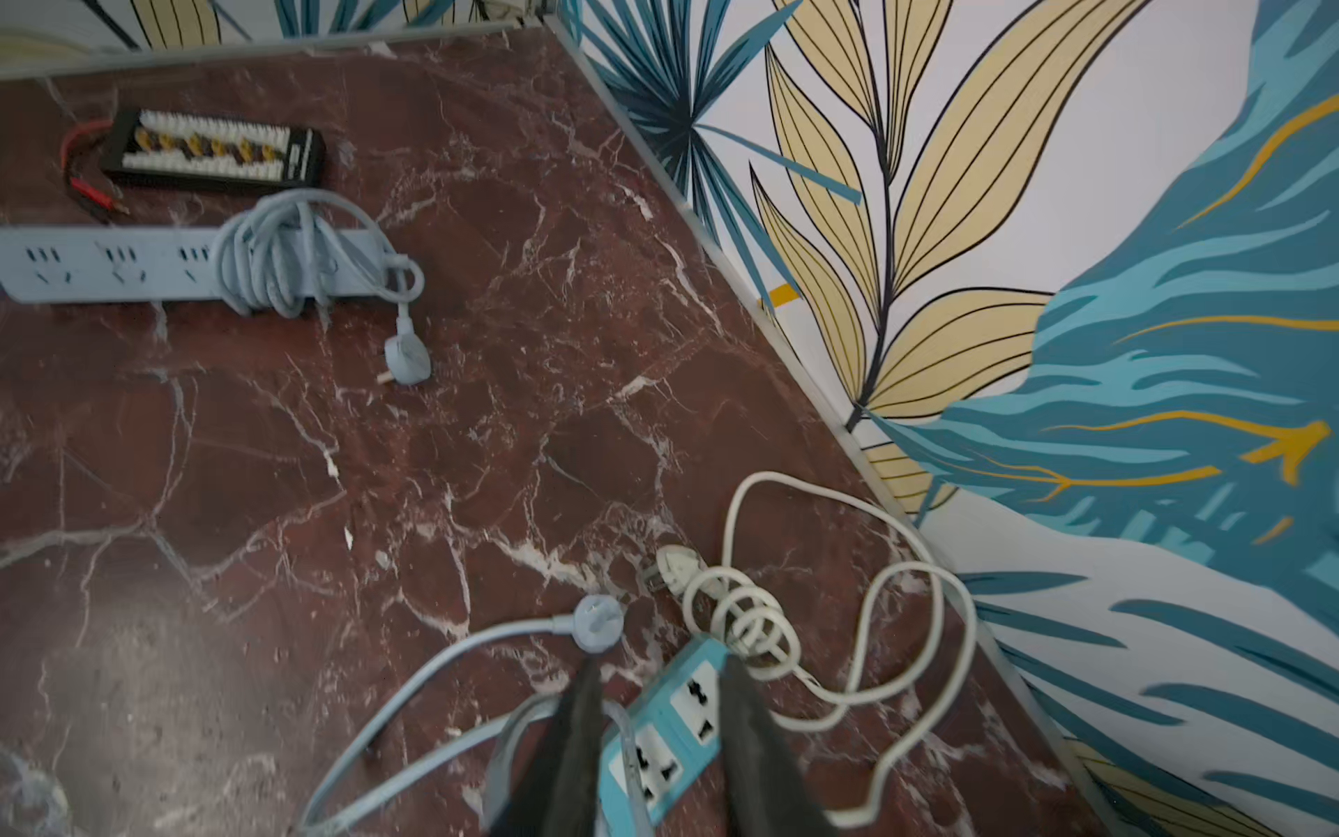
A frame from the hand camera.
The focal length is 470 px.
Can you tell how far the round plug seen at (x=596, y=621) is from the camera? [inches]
13.1 inches
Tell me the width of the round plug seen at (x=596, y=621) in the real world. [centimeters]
3.7 centimeters
